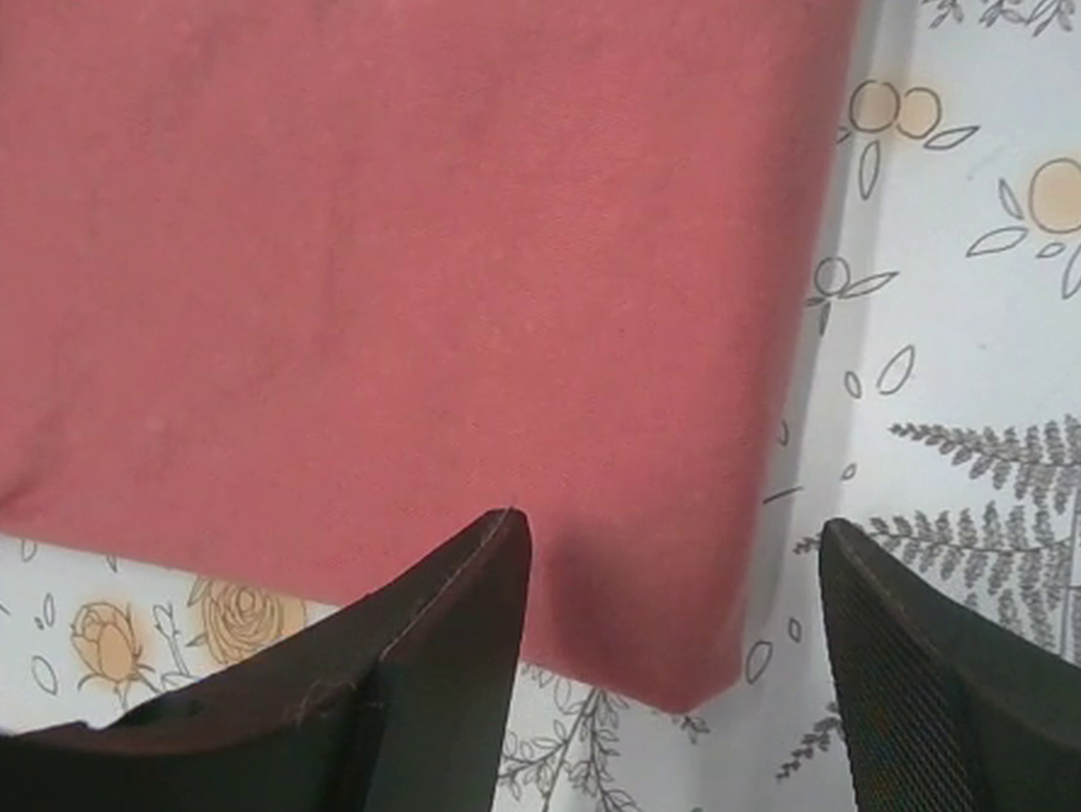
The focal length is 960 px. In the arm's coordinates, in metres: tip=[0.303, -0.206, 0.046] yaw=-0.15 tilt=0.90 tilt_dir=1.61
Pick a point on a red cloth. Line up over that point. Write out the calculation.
Red cloth: pixel (385, 210)
Spot straight below the gripper: (683, 526)
Offset right in the image ≈ -0.059 m
Offset up in the image ≈ 0.058 m
Image right, in the arm's axes = (cos(yaw), sin(yaw)) = (cos(-0.15), sin(-0.15)) = (0.989, -0.149)
Image up, in the arm's axes = (-sin(yaw), cos(yaw)) = (0.149, 0.989)
Move = offset right * image right + offset up * image up = -0.059 * (0.989, -0.149) + 0.058 * (0.149, 0.989) = (-0.050, 0.066) m
New position = tip + move = (0.303, -0.206) + (-0.050, 0.066) = (0.253, -0.140) m
Distance to move = sqrt((-0.050)^2 + 0.066^2) = 0.083 m
Lined up already (within 0.02 m)? 0.083 >= 0.02, so no
